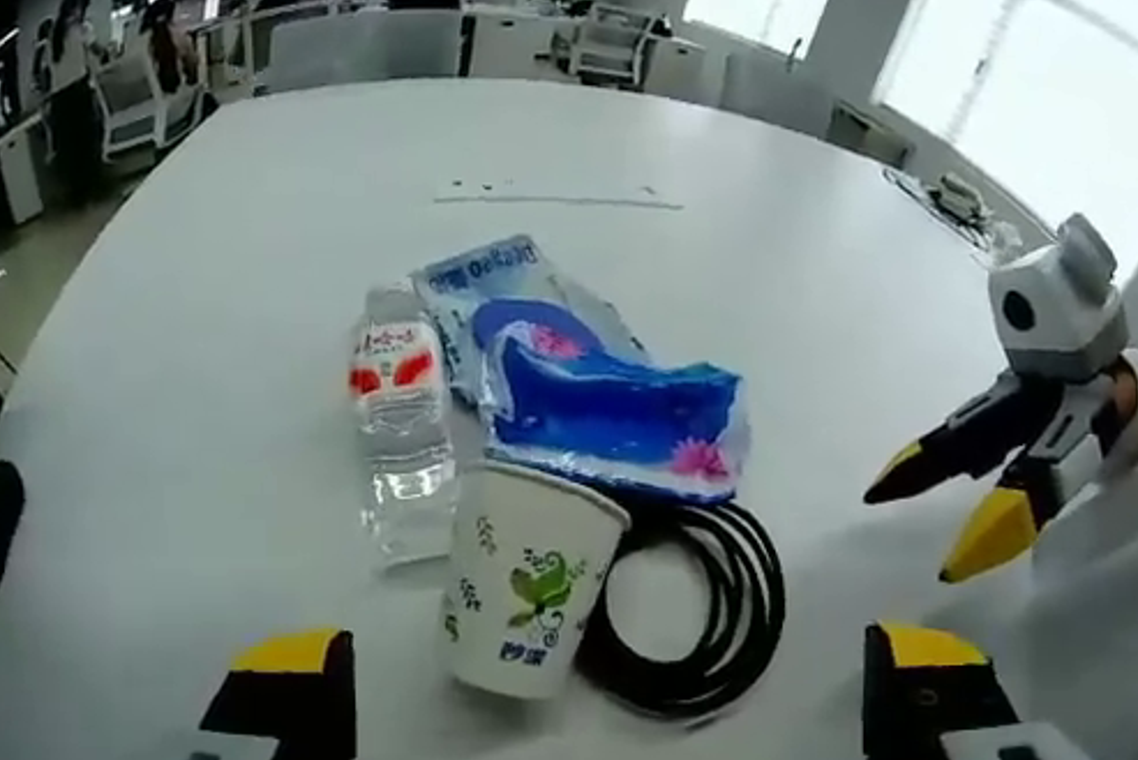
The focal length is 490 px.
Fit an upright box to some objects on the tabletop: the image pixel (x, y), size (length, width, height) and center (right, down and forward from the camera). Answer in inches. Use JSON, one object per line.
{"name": "white paper cup", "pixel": [534, 550], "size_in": [2.9, 2.4, 3.0], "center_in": [-0.8, 3.5, 7.0]}

